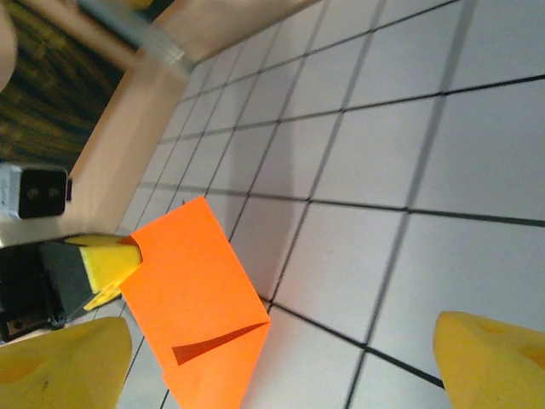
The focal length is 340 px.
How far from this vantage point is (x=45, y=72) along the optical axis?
0.662m

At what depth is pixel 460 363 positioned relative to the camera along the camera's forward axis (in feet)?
0.261

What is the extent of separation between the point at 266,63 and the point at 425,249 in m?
0.390

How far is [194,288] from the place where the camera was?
0.244 meters

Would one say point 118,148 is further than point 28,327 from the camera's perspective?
Yes

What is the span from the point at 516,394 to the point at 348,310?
18.7cm

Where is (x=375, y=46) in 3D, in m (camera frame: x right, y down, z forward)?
(0.106, -0.166, 0.343)

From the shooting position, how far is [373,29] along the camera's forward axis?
0.358 meters

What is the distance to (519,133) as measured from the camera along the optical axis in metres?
0.210

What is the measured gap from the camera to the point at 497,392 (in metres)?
0.067

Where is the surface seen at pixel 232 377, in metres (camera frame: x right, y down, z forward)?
(-0.030, 0.129, 0.253)

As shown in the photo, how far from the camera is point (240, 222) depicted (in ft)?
1.263

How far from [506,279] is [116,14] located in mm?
829

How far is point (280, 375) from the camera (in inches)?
10.31

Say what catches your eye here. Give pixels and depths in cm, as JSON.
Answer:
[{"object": "sheet", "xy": [192, 290], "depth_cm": 24.4}]

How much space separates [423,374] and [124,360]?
0.172 meters

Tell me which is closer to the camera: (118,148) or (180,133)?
(180,133)
